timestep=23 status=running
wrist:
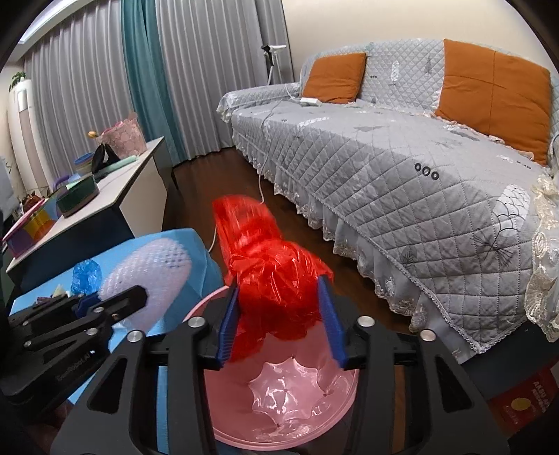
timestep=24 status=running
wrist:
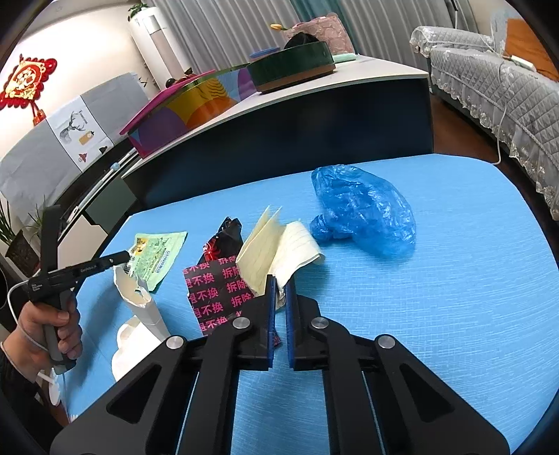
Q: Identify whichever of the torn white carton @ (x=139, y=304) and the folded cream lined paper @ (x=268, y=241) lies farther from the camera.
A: the folded cream lined paper
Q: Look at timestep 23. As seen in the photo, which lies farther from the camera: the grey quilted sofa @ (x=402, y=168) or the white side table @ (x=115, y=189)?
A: the white side table
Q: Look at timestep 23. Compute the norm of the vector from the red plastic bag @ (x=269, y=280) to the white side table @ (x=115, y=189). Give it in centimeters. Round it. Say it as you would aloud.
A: fifty-three centimetres
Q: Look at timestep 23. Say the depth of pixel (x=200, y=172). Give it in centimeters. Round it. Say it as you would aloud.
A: one hundred sixty-eight centimetres
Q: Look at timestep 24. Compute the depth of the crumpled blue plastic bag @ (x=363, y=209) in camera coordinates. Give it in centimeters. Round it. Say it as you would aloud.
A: fifteen centimetres
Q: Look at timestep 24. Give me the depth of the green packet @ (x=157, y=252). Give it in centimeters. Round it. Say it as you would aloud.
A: twenty-seven centimetres
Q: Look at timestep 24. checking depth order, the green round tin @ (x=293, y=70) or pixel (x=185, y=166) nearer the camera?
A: the green round tin @ (x=293, y=70)
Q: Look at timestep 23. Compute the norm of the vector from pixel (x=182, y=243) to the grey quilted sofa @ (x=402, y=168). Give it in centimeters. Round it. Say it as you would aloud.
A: forty-eight centimetres
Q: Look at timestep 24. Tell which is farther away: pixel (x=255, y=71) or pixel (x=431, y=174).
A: pixel (x=255, y=71)
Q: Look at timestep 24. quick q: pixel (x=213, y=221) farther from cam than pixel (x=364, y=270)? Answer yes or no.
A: yes
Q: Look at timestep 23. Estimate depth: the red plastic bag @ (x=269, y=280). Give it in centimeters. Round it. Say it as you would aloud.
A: eleven centimetres
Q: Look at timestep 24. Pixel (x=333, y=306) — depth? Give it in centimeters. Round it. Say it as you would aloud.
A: fourteen centimetres
